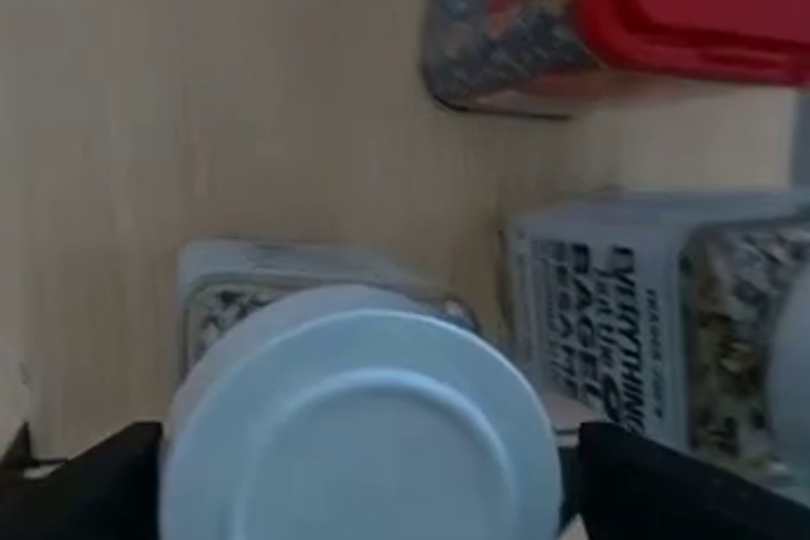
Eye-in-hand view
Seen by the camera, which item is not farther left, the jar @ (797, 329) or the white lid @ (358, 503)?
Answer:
the jar
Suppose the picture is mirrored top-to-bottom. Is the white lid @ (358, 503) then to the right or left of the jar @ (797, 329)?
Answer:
left
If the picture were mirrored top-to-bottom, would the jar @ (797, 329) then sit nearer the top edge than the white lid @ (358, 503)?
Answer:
no
